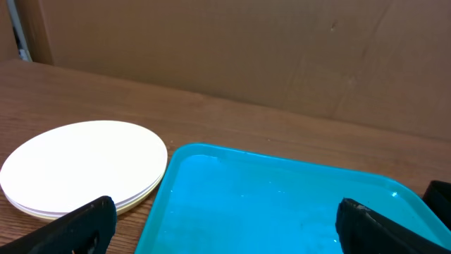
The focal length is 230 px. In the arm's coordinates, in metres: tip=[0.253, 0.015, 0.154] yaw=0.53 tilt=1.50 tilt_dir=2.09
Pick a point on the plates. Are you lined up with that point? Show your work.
Plates: pixel (84, 166)
Going straight down, the gripper lands: below the picture
Error right in the picture ~ -0.166 m
Error up in the picture ~ 0.180 m
Picture right, in the arm's axes = (cos(yaw), sin(yaw)) = (cos(0.53), sin(0.53)) = (0.863, 0.506)
Picture up, in the arm's axes = (-sin(yaw), cos(yaw)) = (-0.506, 0.863)
Move = error right * picture right + error up * picture up = -0.166 * (0.863, 0.506) + 0.180 * (-0.506, 0.863) = (-0.234, 0.071) m
Goal = tip + move = (0.253, 0.015) + (-0.234, 0.071) = (0.019, 0.086) m
Length of the move = sqrt((-0.234)**2 + 0.071**2) = 0.245 m
Lined up (within 0.02 m)? 0.245 >= 0.02, so no
